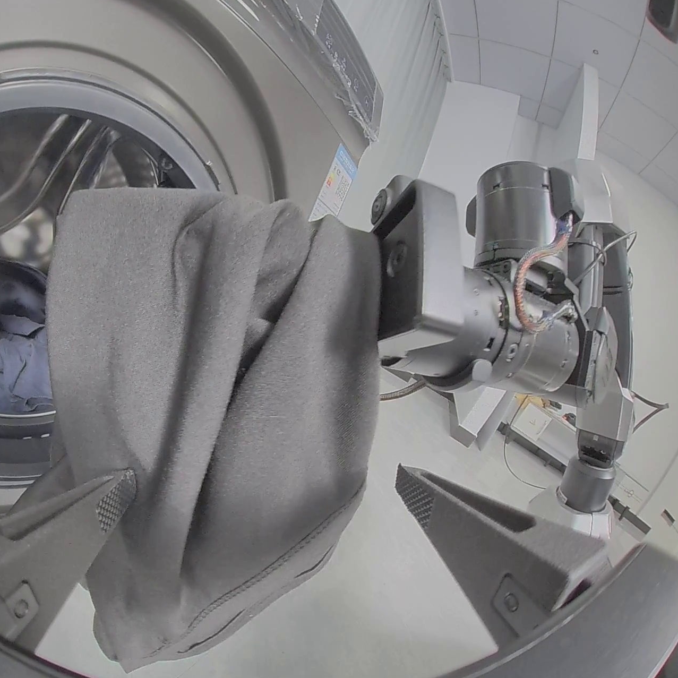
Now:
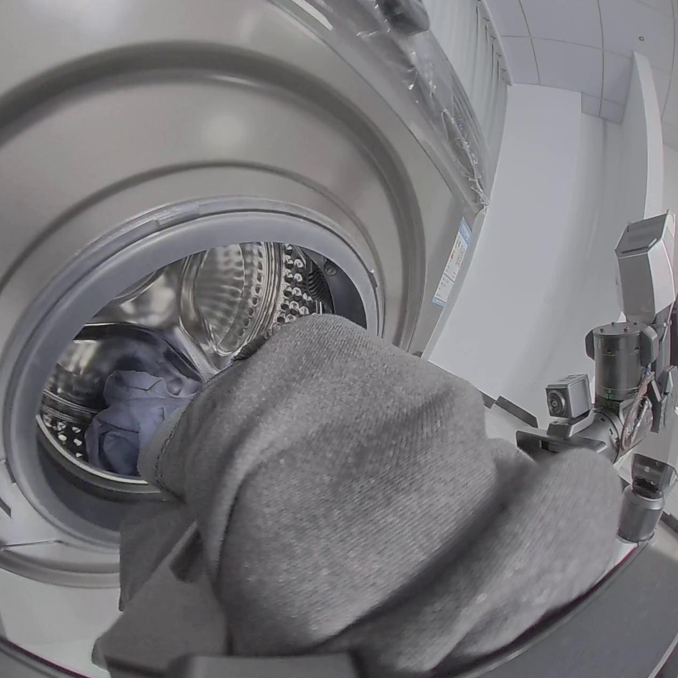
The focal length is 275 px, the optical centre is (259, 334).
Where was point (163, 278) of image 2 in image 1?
[41, 210]
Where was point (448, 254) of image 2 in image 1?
[323, 177]
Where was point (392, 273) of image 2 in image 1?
[246, 178]
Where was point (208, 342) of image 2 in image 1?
hidden
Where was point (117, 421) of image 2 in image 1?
out of view
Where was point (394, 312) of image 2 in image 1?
hidden
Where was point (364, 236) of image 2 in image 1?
[201, 128]
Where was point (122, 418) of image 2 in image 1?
out of view
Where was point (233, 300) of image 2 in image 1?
hidden
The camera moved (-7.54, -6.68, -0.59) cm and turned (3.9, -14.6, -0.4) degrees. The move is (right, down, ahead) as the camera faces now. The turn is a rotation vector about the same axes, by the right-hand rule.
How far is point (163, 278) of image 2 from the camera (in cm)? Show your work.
Same point in image 1: (41, 210)
Lens distortion: too large to triangulate
Depth ≈ 39.3 cm
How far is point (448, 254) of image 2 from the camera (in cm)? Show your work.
Same point in image 1: (323, 177)
Lens distortion: too large to triangulate
Depth ≈ 27.5 cm
